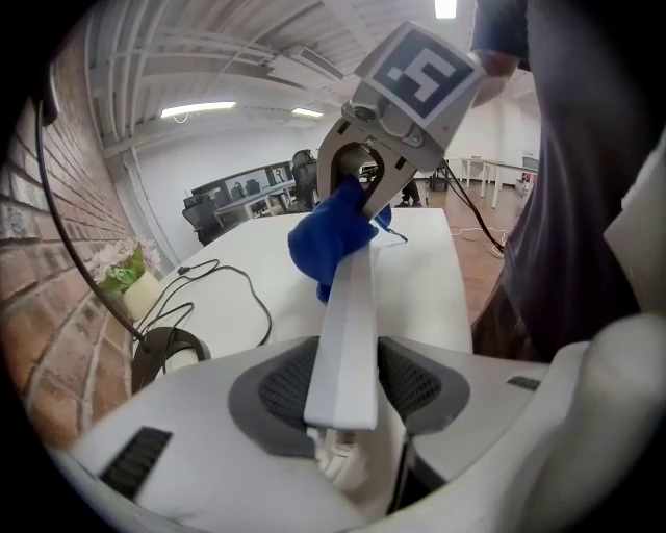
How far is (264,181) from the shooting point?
12.307ft

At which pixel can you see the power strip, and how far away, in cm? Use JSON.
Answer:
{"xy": [346, 324], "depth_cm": 10.0}

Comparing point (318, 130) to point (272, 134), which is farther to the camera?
point (318, 130)

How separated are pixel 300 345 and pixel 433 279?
165mm

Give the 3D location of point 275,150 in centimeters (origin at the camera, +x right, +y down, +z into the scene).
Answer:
(-205.8, -319.9, 379.8)

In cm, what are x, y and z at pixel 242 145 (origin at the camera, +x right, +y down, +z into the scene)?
(-261.1, -292.2, 303.0)

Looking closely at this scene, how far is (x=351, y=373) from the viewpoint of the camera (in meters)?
0.075

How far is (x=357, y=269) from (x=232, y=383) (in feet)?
0.354

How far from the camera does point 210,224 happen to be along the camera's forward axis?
217.5 cm

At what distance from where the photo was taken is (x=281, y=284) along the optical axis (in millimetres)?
226

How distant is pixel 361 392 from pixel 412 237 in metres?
0.254

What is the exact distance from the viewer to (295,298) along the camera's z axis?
0.647ft

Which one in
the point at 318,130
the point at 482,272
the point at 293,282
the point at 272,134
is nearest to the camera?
the point at 293,282

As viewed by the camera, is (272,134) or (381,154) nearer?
(381,154)

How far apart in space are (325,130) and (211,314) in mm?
6011

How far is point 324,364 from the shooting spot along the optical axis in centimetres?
8.0

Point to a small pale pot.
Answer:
(144,295)

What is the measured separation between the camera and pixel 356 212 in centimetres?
15.4

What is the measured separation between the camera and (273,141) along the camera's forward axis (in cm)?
365.9
